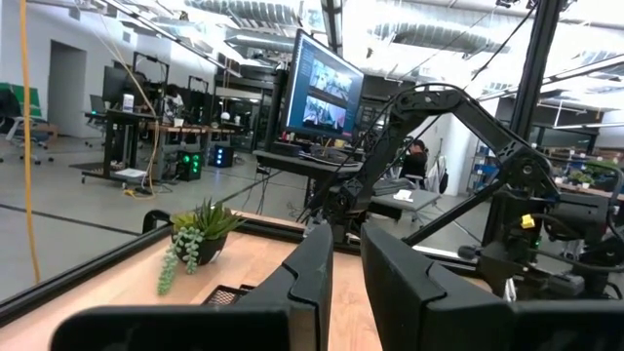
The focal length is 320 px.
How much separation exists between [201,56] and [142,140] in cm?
178.9

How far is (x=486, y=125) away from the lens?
552 mm

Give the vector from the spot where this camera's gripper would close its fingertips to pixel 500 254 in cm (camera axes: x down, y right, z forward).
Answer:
(10.6, 29.6, 40.6)

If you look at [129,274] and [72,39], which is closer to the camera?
[129,274]

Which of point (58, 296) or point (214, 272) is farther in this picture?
point (214, 272)

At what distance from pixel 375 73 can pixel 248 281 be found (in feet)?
15.685

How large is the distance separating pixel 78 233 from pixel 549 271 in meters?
3.151

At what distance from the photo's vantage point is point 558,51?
12.119 ft

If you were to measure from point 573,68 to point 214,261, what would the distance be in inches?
187.36

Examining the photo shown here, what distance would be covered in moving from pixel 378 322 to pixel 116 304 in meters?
0.463

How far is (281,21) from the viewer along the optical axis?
172.13 inches

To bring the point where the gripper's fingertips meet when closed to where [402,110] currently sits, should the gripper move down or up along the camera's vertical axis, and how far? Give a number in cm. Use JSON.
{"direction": "up", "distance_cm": 16.0}

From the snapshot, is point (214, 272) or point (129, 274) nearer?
point (129, 274)

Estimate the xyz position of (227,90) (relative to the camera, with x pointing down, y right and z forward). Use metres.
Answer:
(-1.548, -1.510, 5.489)

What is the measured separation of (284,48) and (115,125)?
282.7 cm

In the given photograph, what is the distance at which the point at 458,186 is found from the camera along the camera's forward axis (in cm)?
483.1

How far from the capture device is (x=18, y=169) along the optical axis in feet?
13.257

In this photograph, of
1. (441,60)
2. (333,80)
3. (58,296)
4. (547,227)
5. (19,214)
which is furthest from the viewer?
(441,60)

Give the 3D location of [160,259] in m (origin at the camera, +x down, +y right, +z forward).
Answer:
(0.147, -0.280, 0.570)

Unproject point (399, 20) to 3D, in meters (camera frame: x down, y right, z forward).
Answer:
(-1.960, 1.052, 3.892)

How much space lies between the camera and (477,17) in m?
3.773

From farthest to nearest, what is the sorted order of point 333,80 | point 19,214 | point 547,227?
point 19,214 > point 333,80 > point 547,227

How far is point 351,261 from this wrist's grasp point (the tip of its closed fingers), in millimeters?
635

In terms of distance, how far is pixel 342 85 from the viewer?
164.8cm

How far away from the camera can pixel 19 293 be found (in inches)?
15.27

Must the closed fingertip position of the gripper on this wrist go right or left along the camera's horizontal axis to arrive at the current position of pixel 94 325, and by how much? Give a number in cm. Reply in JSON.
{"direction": "left", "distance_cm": 3.5}

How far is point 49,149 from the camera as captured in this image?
5107 mm
